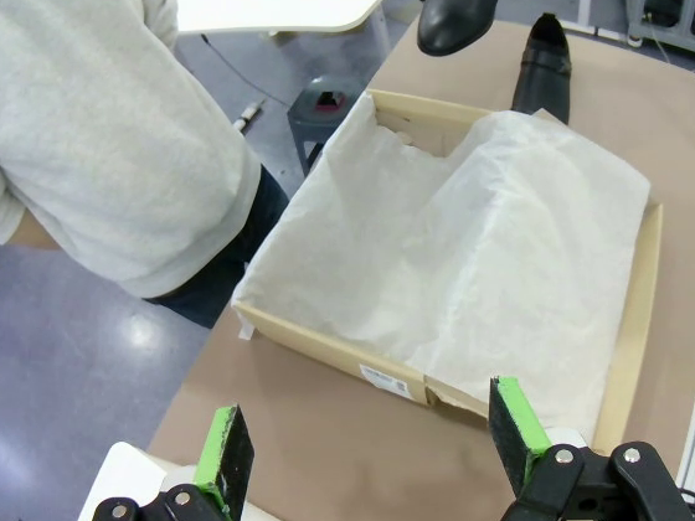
Operator: what is distance of the box at (336,354) to the camera
No need to be exact.
Robot: It's about 42 centimeters away.
Operator: Is the point at (633,237) less than 90 centimeters away from where the picture was taken? (Y/N)
Robot: Y.
Operator: Tell me which of the point at (474,4) and the point at (82,416) is more distant from the lens.
Robot: The point at (82,416).
Operator: What's the z-distance of the grey sweatshirt at (76,114) from the camera? No need to be exact.
Robot: Looks like 45 centimeters.
